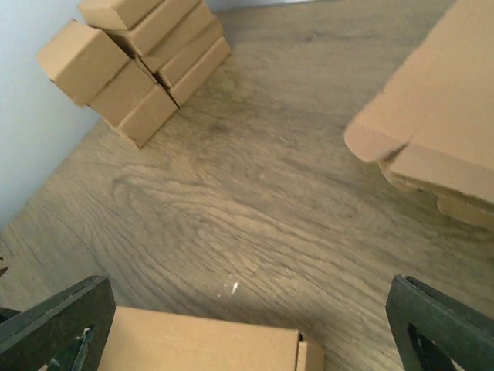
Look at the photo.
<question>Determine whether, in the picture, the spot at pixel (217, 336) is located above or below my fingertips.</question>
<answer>The spot at pixel (217, 336) appears below the fingertips in the picture.</answer>
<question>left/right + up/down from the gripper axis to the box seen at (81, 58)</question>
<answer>Move the gripper 21.9 cm to the left and 5.7 cm up.</answer>
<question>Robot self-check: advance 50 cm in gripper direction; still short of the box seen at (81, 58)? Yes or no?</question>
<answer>no</answer>
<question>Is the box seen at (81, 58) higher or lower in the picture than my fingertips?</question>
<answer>The box seen at (81, 58) is higher in the picture.</answer>
